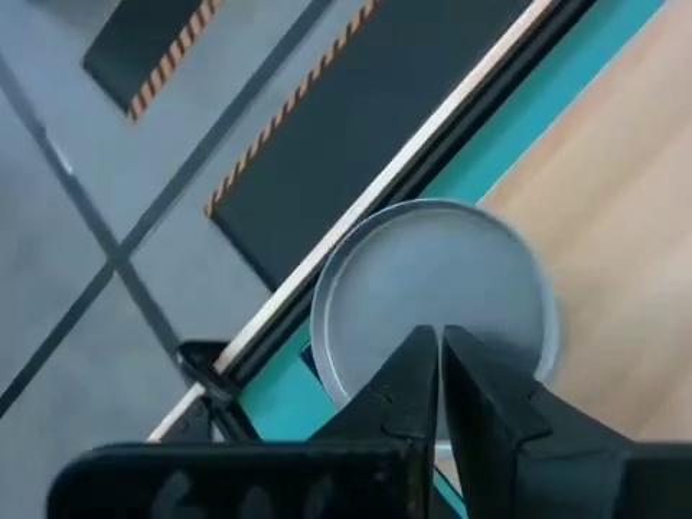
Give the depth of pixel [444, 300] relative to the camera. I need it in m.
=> about 0.119m
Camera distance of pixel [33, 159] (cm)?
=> about 209.5cm
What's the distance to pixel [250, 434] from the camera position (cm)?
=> about 40.8cm
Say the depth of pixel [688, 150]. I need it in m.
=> about 0.179m
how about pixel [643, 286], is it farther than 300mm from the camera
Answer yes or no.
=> no
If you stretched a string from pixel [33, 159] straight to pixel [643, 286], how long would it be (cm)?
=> about 242.4cm
